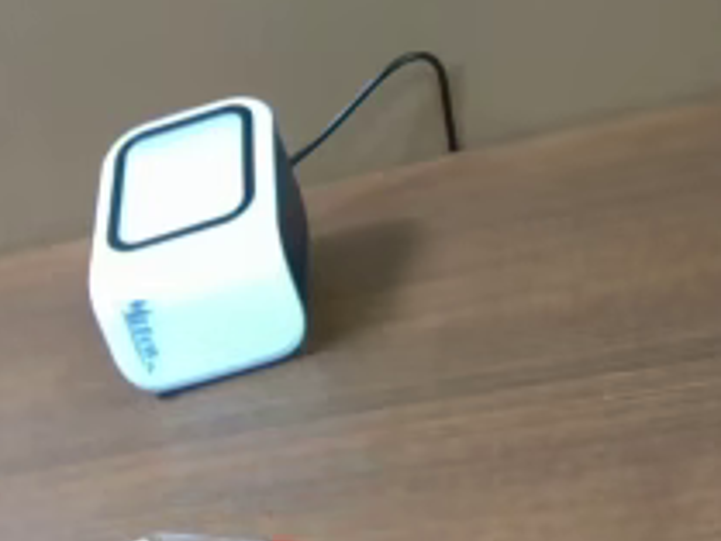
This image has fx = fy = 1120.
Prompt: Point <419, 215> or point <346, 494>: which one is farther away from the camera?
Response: Point <419, 215>

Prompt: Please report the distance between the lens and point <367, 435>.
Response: 442 millimeters

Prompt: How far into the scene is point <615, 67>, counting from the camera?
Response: 598 millimeters

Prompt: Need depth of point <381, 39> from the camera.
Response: 616 millimeters

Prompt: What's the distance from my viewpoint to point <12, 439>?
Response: 537 millimeters

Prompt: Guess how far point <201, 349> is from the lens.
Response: 509 millimeters

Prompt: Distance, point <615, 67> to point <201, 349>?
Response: 270 millimeters

